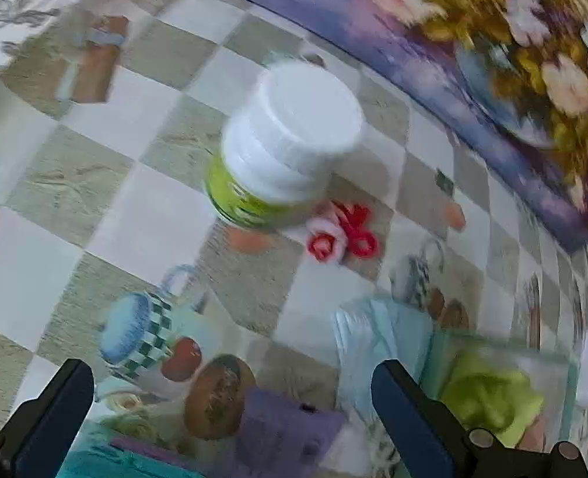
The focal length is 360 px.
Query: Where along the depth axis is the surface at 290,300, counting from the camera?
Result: 22.5 centimetres
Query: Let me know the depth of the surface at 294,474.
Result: 17.1 centimetres
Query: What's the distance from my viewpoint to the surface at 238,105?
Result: 25.3 centimetres
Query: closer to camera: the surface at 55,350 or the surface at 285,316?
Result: the surface at 55,350
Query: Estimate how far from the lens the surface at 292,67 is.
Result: 14.6 centimetres
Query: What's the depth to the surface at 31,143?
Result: 17.5 centimetres
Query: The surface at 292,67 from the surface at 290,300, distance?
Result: 13.9 centimetres
